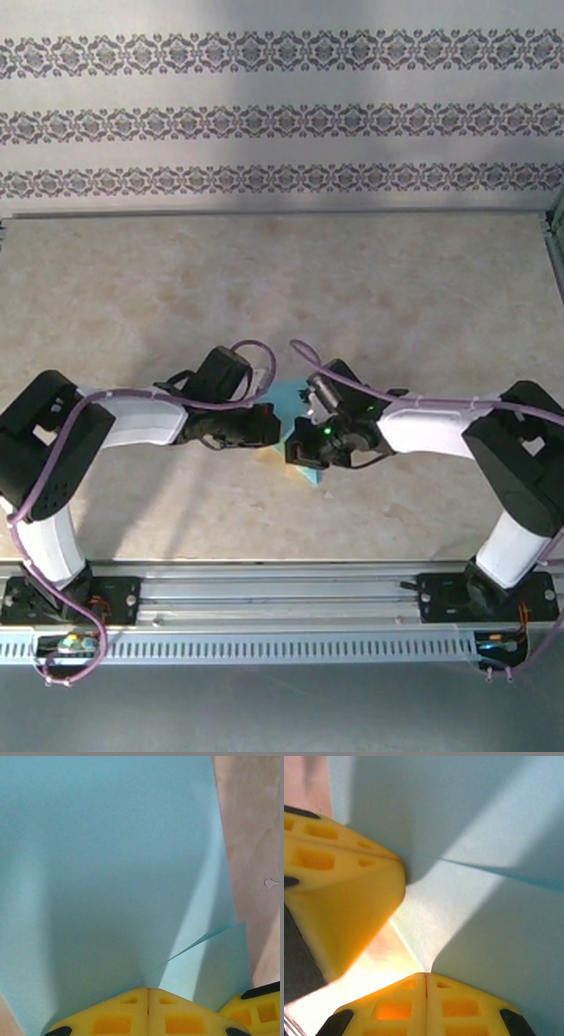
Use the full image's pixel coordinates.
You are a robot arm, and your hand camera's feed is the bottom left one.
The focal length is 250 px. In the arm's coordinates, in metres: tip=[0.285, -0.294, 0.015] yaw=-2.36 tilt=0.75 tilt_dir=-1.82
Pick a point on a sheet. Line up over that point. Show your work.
Sheet: pixel (87, 870)
Where the gripper would land: (144, 999)
Gap right in the image: about -0.023 m
Gap up in the image: about 0.048 m
Image right, in the arm's axes = (cos(yaw), sin(yaw)) = (cos(-2.36), sin(-2.36)) = (-0.710, -0.704)
Image up, in the arm's axes = (-sin(yaw), cos(yaw)) = (0.704, -0.710)
Move = gap right * image right + gap up * image up = -0.023 * (-0.710, -0.704) + 0.048 * (0.704, -0.710) = (0.050, -0.018) m
Target = tip + move = (0.285, -0.294) + (0.050, -0.018) = (0.335, -0.312) m
Length of the move = sqrt(0.050^2 + (-0.018)^2) = 0.053 m
Lined up already (within 0.02 m)? 0.053 >= 0.02, so no
